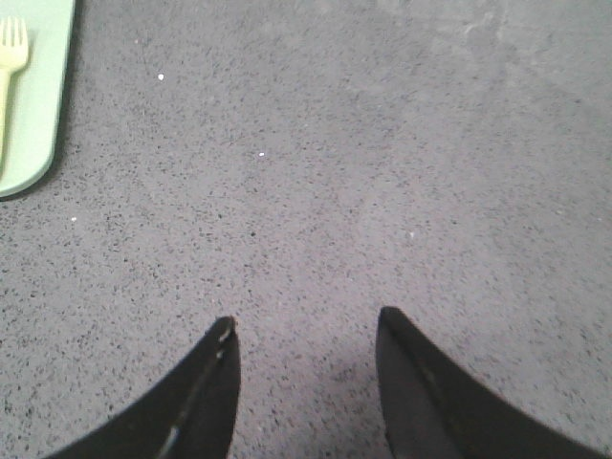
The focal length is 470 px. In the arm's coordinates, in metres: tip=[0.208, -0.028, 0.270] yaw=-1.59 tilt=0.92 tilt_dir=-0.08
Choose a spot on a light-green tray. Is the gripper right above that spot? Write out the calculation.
Light-green tray: at (36, 86)
Going straight down, the gripper lands at: (293, 438)
Error right in the image ≈ -0.198 m
Error up in the image ≈ 0.246 m
Image right, in the arm's axes = (cos(yaw), sin(yaw)) = (cos(-1.59), sin(-1.59)) = (-0.019, -1.000)
Image up, in the arm's axes = (-sin(yaw), cos(yaw)) = (1.000, -0.019)
Move = error right · image right + error up · image up = -0.198 · (-0.019, -1.000) + 0.246 · (1.000, -0.019) = (0.250, 0.193) m
New position = tip + move = (0.208, -0.028) + (0.250, 0.193) = (0.458, 0.165) m
Length of the move = √(0.250² + 0.193²) = 0.316 m
Lined up (within 0.02 m)? 0.316 ≥ 0.02, so no
